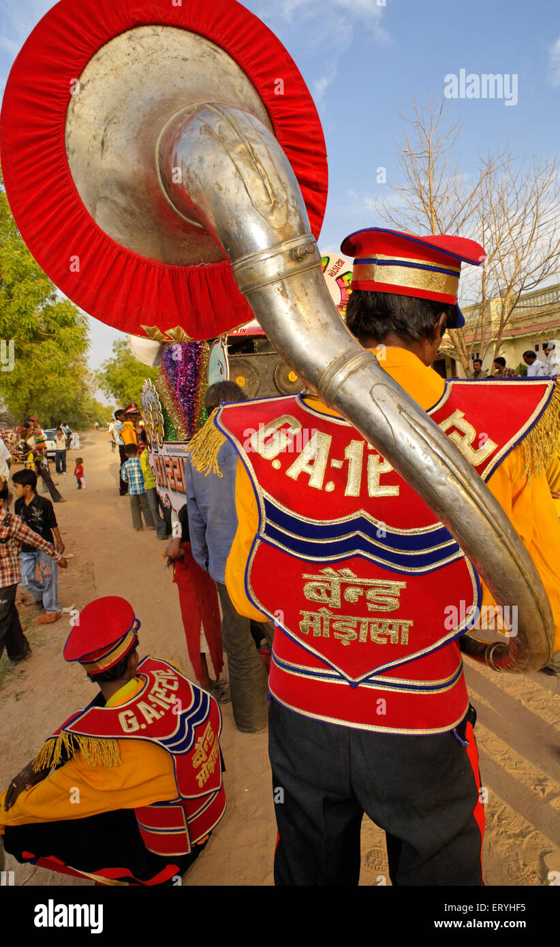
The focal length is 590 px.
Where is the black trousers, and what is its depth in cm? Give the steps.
Pixel: (376, 789)
Endpoints: (274, 782), (477, 822)
Size in the image = sqrt((477 - 274)**2 + (822 - 782)**2) = 207 px
True size ~ 42.7 cm
Depth = focal length * true size / size in the image = 590 * 42.7 / 207 = 121.7 cm
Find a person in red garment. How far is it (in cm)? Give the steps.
Pixel: (198, 612)
Endpoints: (179, 511), (221, 703)
Size in the image = sqrt((221 - 179)**2 + (703 - 511)**2) = 197 px
True size ~ 98.3 cm
Depth = focal length * true size / size in the image = 590 * 98.3 / 197 = 294.4 cm
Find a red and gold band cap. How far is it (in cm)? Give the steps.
Pixel: (410, 264)
Endpoints: (342, 252), (479, 265)
Size in the image = sqrt((479 - 342)**2 + (265 - 252)**2) = 138 px
True size ~ 27.2 cm
Depth = focal length * true size / size in the image = 590 * 27.2 / 138 = 116.3 cm
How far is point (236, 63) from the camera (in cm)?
118.0
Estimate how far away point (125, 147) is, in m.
1.133
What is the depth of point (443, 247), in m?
1.146
